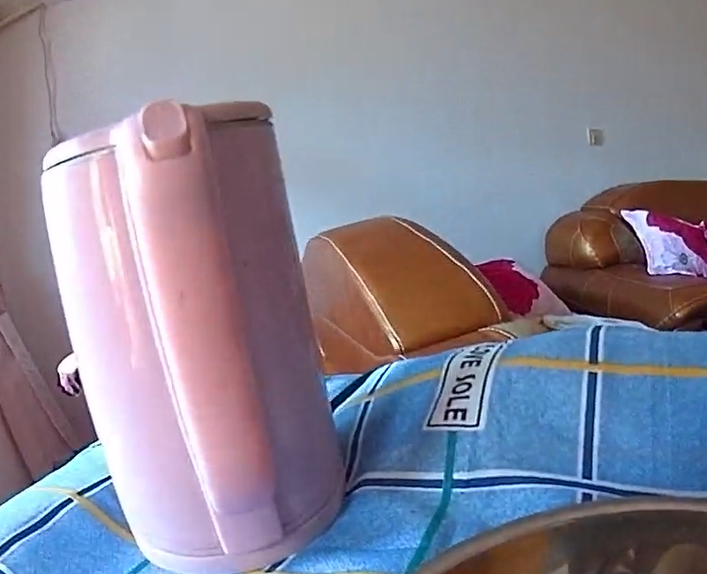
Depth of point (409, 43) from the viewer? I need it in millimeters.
2353 millimeters.
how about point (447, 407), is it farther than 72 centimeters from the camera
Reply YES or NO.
NO.
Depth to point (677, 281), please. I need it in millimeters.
1890 millimeters.
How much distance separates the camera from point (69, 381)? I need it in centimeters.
166.3 centimeters.
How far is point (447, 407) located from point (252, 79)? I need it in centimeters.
221.9 centimeters.
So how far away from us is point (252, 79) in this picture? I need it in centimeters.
222.8 centimeters.
